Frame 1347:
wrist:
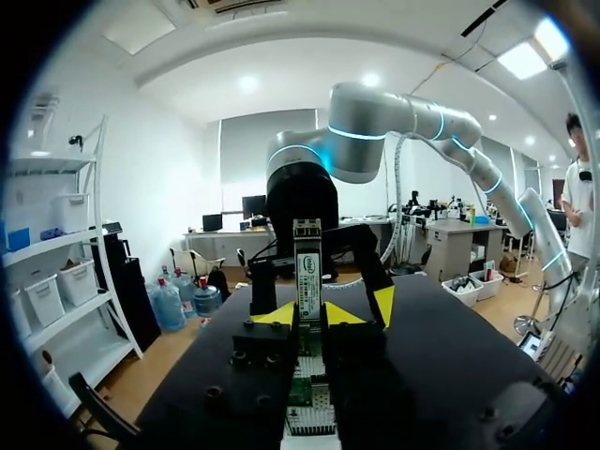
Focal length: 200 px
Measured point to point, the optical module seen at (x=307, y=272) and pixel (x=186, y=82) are 256 cm apart.
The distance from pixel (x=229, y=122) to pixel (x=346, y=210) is 246 cm.
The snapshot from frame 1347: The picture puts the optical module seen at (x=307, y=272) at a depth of 10 cm.
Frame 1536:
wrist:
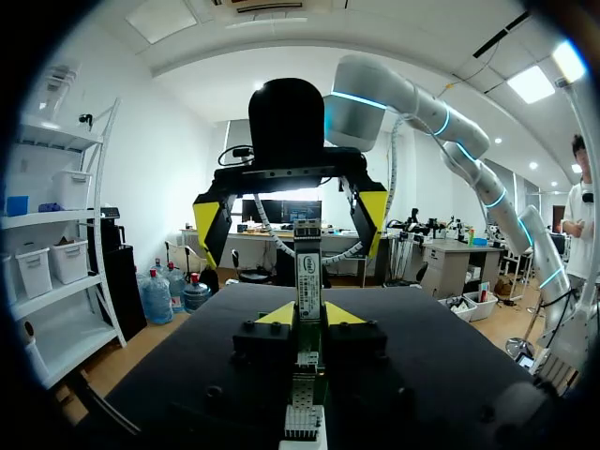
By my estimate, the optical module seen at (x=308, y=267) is 10 cm from the camera.
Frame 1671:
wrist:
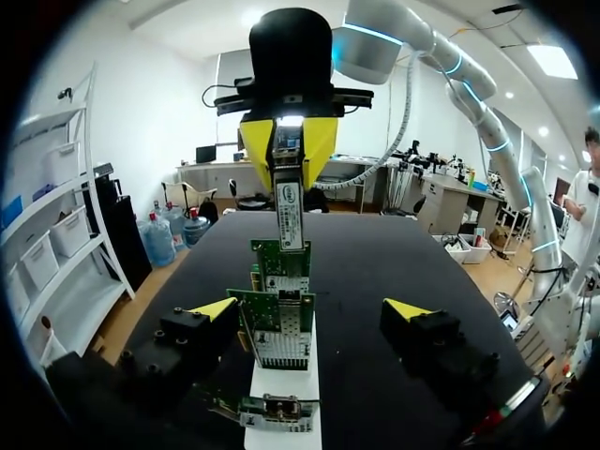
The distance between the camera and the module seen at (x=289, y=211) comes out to 13 cm.
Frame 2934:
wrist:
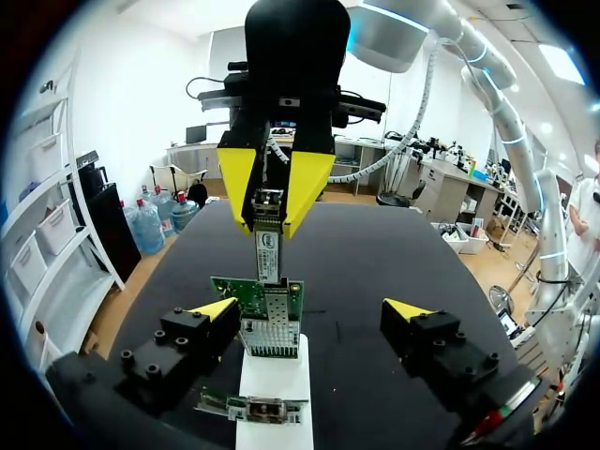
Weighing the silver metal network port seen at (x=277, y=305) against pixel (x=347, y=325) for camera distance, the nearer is the silver metal network port seen at (x=277, y=305).
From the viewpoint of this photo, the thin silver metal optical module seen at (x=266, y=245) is 11 cm away.
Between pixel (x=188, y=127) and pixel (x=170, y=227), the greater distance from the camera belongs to pixel (x=188, y=127).
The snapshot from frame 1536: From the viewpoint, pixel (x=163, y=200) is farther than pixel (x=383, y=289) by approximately 132 cm.
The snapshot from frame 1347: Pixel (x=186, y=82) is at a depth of 144 cm.
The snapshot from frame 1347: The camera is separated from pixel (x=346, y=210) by 292 cm.
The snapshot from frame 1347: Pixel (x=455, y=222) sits 195 cm from the camera.
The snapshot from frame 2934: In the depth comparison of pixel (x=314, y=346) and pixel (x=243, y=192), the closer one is pixel (x=243, y=192).
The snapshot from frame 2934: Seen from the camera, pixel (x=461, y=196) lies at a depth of 153 cm.
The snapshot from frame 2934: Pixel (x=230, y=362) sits 19 cm from the camera.
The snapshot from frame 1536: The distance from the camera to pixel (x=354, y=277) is 294 cm.
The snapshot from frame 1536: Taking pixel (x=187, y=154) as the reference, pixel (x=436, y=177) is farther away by 37 cm.
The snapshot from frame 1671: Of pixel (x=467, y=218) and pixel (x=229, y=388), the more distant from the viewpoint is pixel (x=467, y=218).
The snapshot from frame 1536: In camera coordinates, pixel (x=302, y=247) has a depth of 10 cm.
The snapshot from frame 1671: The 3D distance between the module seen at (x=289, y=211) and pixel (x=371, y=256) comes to 36 cm.
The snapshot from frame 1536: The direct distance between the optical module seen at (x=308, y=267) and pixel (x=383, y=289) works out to 61 cm.
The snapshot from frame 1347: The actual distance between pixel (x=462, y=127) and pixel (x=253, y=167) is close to 295 cm.
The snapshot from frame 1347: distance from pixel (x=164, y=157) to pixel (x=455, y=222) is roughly 374 cm
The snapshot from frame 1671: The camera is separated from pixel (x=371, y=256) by 45 cm.
